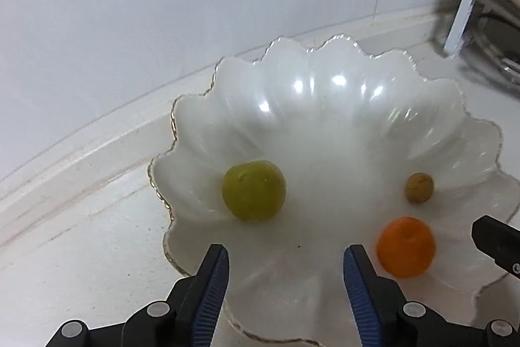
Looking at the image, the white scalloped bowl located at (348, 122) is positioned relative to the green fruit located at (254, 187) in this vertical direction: up.
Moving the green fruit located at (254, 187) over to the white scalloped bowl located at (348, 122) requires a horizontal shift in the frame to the right.
